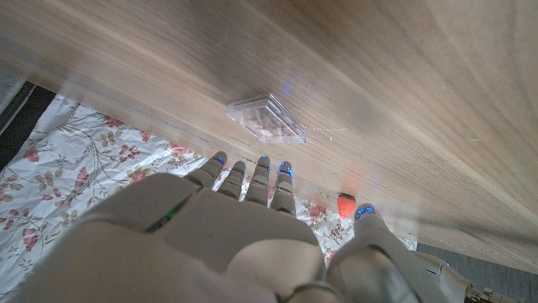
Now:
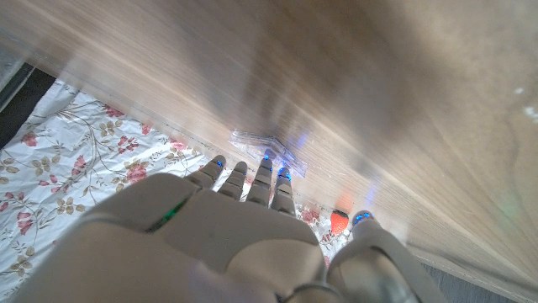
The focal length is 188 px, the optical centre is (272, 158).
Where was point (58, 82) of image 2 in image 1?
[58, 97]
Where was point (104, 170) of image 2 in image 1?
[107, 180]
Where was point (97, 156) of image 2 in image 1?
[100, 167]
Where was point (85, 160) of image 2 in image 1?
[87, 171]
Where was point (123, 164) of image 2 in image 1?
[126, 173]
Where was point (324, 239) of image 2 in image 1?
[333, 233]
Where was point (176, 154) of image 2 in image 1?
[177, 159]
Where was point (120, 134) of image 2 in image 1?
[121, 143]
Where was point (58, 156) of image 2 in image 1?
[61, 170]
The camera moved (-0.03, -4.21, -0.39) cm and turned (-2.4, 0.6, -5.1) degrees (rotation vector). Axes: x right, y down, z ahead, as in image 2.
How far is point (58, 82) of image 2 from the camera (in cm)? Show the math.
In image 1: (58, 97)
Lens distortion: small, but non-square pixels can throw off triangulation
Estimated depth ≈ 55.9 cm
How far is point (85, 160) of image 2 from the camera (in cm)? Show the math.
In image 1: (87, 171)
Lens distortion: small
Without the rotation = (87, 171) rotated by (2.4, -0.6, 5.1) degrees = (83, 146)
Parallax in y = 146 - 160 = -14 px
Pixels from centre = 146 - 158 = -12 px
Depth = (focal length * move down - pixels from centre * move ahead) / parallax = (188 * (-4.21) - (-12) * (-0.39)) / (-14) = (-791.48 - 4.68) / (-14) = -796.16 / (-14) = 56.9 cm
